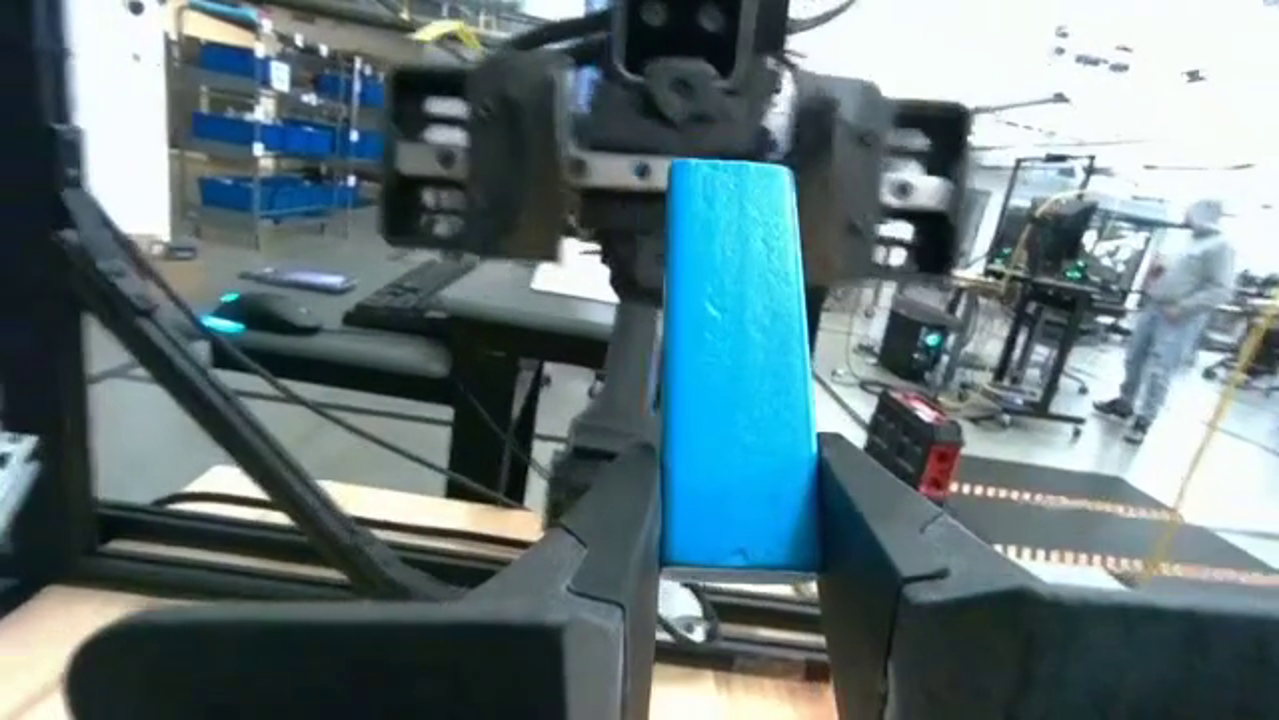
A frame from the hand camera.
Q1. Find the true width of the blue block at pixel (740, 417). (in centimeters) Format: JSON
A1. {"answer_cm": 2.4}

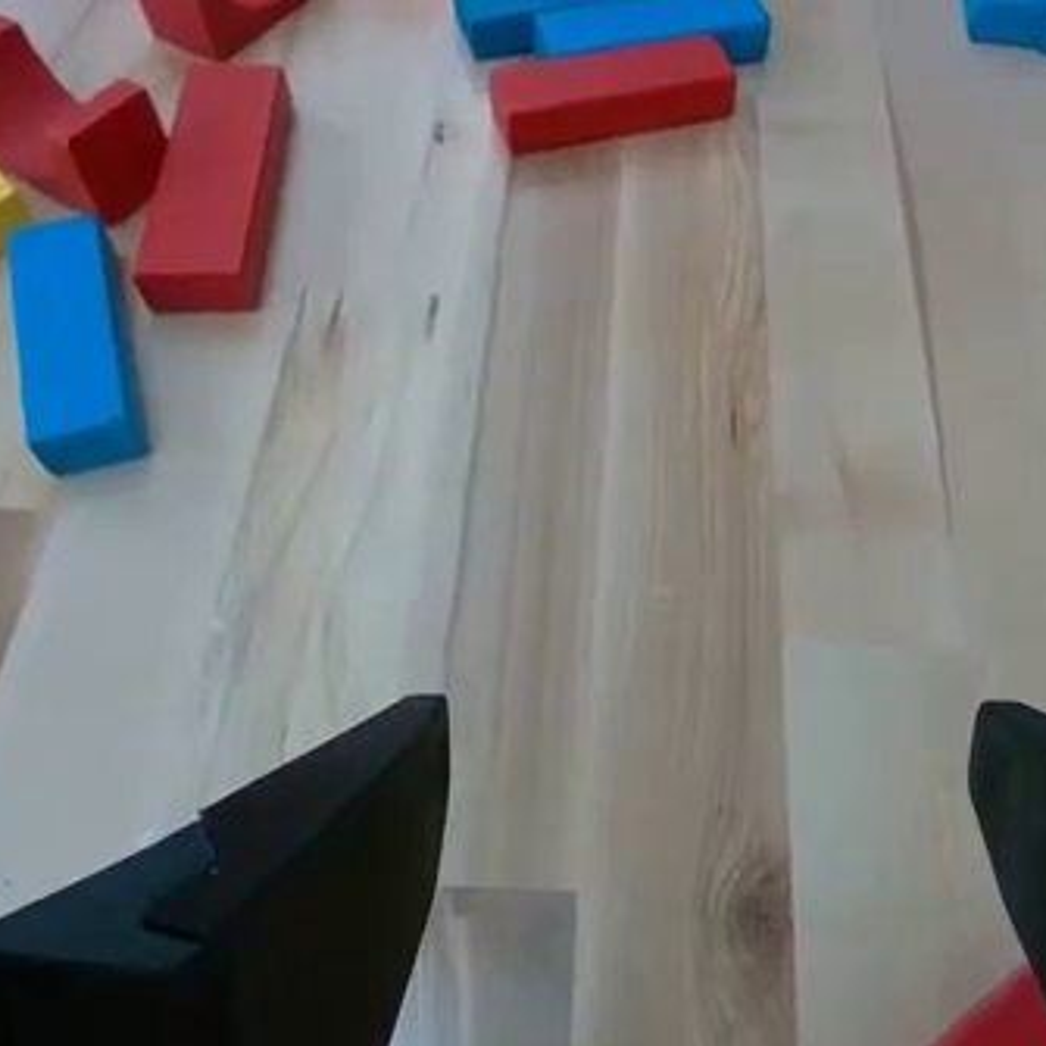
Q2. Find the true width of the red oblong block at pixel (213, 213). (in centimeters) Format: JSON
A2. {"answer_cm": 3.2}

